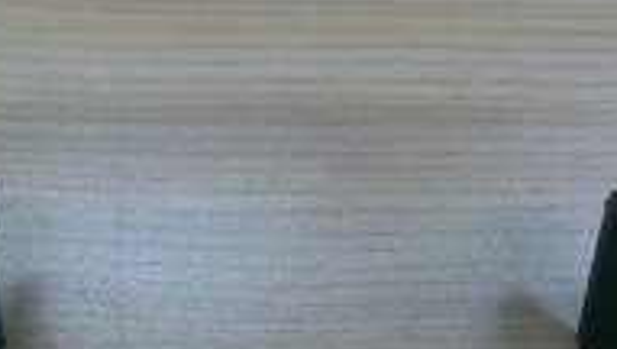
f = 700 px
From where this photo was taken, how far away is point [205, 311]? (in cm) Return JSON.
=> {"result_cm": 9.9}
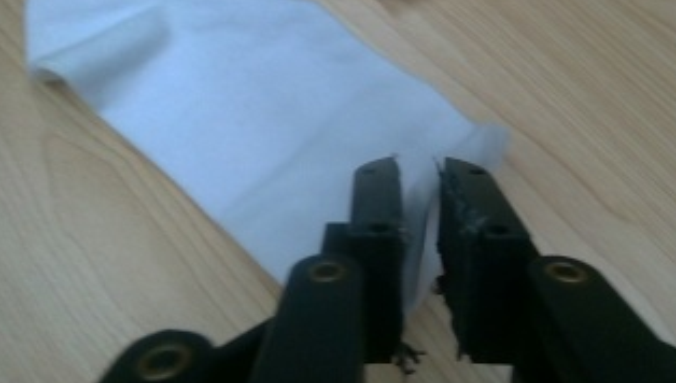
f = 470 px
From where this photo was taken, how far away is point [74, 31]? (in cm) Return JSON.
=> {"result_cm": 16.5}
